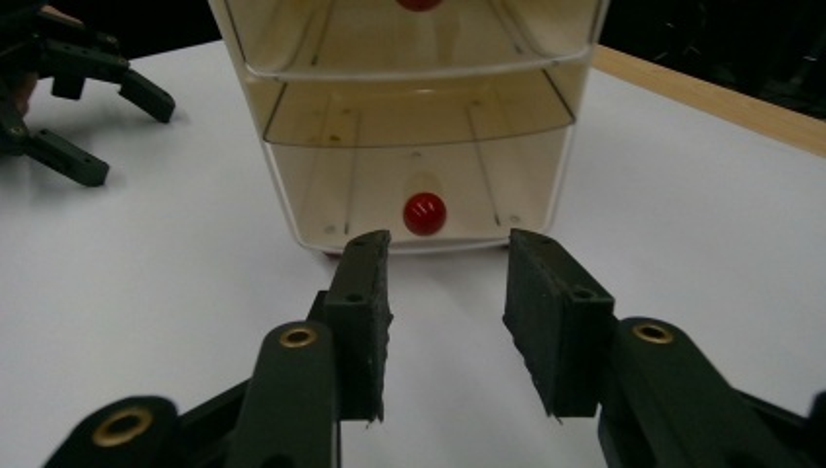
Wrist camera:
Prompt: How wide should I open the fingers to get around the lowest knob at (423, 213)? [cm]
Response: Roughly 1.6 centimeters

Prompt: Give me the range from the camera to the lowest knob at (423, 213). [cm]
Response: Roughly 16.8 centimeters

